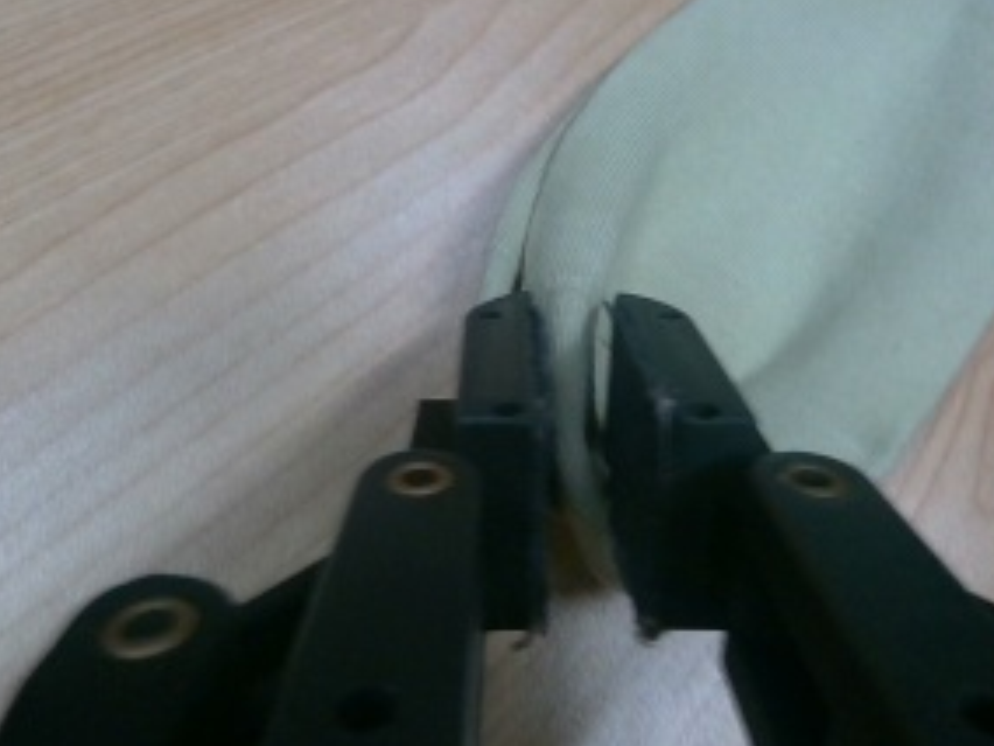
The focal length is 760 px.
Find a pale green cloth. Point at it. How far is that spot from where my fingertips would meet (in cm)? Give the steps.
Where the fingertips would meet: pixel (565, 387), depth: about 11.4 cm
Pale green cloth: pixel (806, 173), depth: about 13.0 cm
Forward = object depth - fingertip depth = 13.0 - 11.4 = 1.6 cm
Right of the fingertips: about 4.3 cm
Down from the fingertips: about -3.6 cm
Distance = sqrt(forward^2 + right^2 + down^2) = sqrt(1.6^2 + 4.3^2 + (-3.6)^2) = 5.8 cm
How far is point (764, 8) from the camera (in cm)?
14.7
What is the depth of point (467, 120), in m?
0.137
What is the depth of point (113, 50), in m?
0.129
